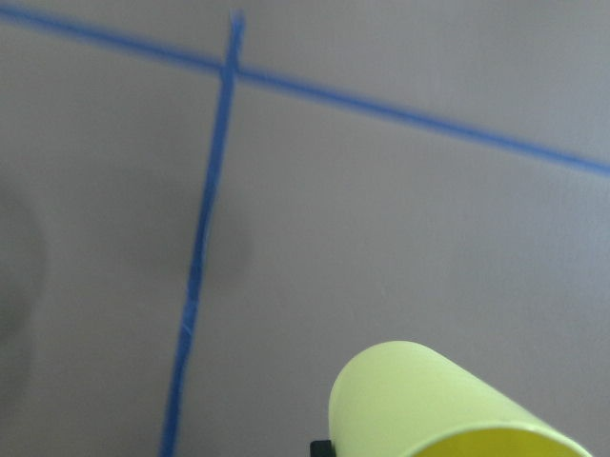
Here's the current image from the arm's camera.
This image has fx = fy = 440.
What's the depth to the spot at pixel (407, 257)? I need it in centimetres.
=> ~37.0 centimetres.
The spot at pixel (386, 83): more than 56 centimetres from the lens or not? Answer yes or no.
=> No.
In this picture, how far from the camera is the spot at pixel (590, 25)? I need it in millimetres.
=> ~407 millimetres.
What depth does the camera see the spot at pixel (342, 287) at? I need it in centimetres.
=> ~35.7 centimetres.
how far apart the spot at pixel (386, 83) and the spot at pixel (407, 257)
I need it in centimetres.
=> ~14.7 centimetres.
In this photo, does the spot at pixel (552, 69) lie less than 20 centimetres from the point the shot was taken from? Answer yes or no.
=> No.
